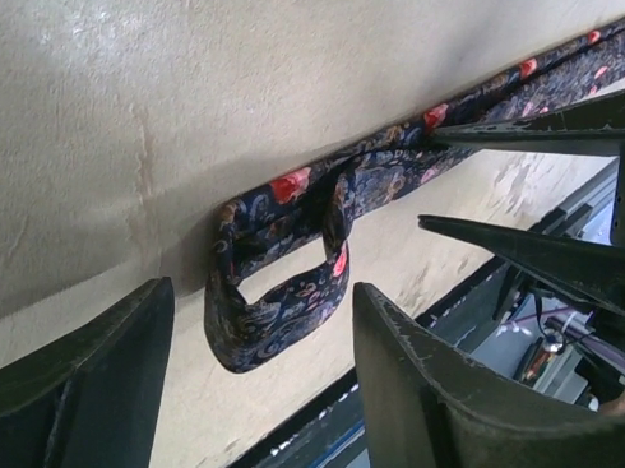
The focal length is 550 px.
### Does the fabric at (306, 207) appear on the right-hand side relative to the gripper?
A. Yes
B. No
A

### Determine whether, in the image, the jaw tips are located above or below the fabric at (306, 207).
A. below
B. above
A

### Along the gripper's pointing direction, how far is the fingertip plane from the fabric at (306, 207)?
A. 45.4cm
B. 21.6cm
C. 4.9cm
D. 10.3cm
C

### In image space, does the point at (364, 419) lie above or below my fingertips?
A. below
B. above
A

